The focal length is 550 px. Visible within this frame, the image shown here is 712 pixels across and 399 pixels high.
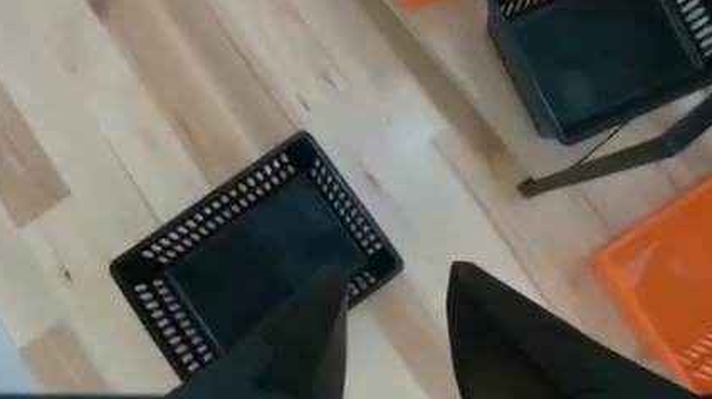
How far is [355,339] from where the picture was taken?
0.398 m

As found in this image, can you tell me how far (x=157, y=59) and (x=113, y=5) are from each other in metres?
0.057

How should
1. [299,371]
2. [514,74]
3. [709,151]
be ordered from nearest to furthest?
1. [299,371]
2. [514,74]
3. [709,151]

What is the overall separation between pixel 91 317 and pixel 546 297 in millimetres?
334

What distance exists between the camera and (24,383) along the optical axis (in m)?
0.387

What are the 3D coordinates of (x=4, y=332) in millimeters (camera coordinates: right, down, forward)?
(-257, 97, 390)

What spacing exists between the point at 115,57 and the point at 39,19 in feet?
0.227

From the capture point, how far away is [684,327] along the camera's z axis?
40.0 cm

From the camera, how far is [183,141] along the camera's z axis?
0.410 metres

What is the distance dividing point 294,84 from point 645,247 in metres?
0.289

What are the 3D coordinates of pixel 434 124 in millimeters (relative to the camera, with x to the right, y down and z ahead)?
(59, -57, 417)

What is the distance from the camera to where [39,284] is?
395mm

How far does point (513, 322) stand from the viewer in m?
0.078

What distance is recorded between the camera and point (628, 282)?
0.402 m

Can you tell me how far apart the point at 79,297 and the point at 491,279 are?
37.8 cm

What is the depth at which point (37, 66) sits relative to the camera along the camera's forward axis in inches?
16.26

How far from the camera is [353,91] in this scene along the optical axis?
0.418 m

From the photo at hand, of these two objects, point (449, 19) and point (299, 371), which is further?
point (449, 19)

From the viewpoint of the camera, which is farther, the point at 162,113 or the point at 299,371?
the point at 162,113

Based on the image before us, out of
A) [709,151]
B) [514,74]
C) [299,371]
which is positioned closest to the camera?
[299,371]

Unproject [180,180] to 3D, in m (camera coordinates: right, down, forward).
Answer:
(-0.132, -0.015, 0.407)

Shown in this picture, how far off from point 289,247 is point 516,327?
1.097 feet

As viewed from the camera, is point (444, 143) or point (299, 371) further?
point (444, 143)
